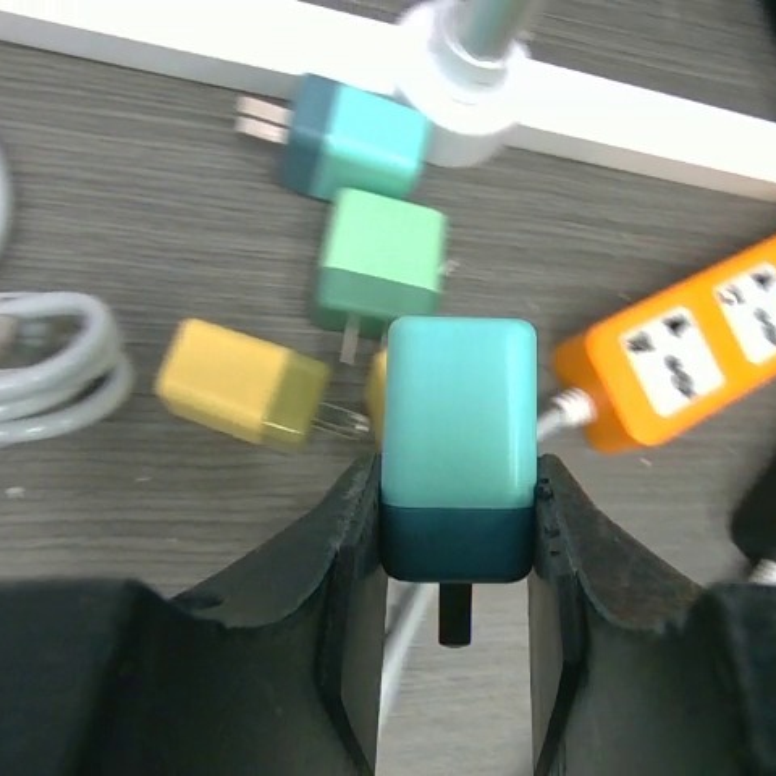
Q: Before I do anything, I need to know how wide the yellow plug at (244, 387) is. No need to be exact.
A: It's about 3 cm across.
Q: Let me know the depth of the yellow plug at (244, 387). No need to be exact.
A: Estimated at 20 cm.
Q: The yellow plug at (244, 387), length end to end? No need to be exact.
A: Estimated 5 cm.
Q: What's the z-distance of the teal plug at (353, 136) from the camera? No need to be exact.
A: Approximately 23 cm.
